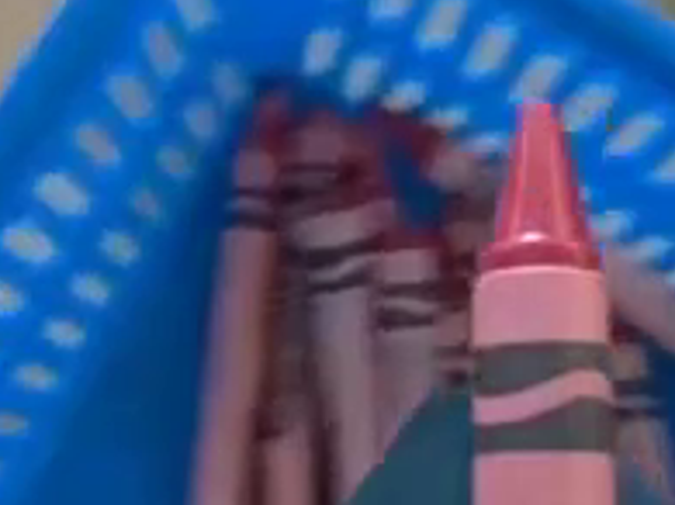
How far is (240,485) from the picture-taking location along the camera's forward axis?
0.16 metres

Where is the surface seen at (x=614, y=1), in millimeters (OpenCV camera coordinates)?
(32, -28, 126)

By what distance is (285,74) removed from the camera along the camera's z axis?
0.17 meters

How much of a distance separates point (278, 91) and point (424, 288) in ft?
0.12

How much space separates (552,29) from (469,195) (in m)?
0.04

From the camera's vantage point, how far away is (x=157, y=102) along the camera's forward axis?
0.14 m

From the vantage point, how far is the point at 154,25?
0.13 meters

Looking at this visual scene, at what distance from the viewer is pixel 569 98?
141 millimetres

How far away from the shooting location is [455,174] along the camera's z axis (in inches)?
6.42

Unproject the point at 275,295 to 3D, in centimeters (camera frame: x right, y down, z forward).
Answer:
(-0.9, 0.6, 16.3)

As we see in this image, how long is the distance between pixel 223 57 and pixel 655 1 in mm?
78

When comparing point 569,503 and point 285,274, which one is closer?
point 569,503

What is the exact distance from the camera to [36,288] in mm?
140

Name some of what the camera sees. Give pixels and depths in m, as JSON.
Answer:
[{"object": "red crayon", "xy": [545, 413], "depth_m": 0.073}]

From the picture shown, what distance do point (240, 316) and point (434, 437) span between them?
0.07m

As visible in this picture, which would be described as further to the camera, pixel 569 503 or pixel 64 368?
pixel 64 368

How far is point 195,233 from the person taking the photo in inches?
6.65

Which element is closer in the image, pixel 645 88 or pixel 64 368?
pixel 645 88
